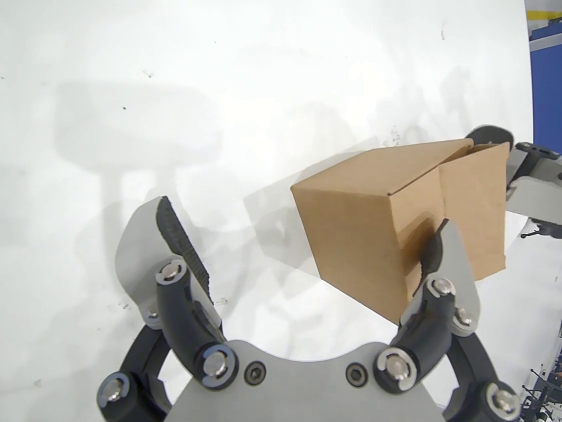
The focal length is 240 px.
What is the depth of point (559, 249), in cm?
364.4
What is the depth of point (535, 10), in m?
2.17
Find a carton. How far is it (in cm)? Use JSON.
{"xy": [372, 237], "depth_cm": 11.6}
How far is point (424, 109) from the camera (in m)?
0.23
